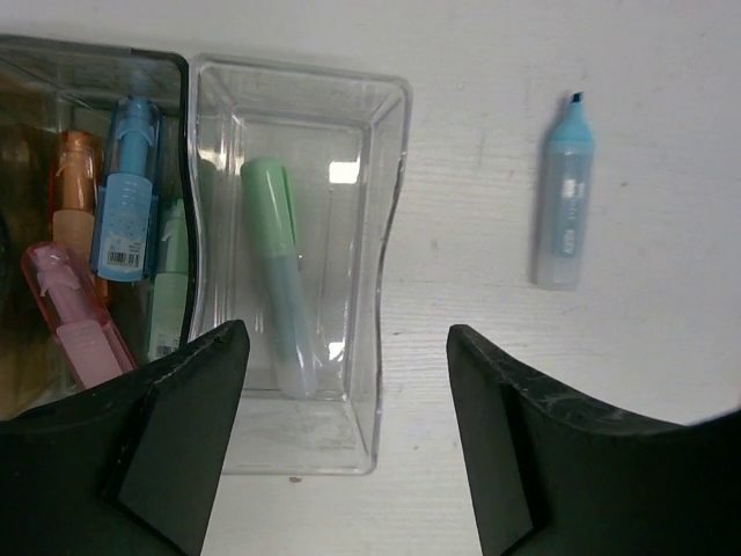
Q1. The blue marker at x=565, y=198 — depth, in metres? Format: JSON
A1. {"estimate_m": 0.236}

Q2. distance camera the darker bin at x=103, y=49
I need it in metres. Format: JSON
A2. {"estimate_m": 0.156}

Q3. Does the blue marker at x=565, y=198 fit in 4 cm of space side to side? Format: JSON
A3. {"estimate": true}

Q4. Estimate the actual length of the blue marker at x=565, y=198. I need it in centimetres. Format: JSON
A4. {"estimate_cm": 10.2}

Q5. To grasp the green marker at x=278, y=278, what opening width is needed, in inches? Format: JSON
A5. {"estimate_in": 0.7}

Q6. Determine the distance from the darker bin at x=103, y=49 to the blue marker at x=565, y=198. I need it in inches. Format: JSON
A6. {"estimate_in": 8.5}

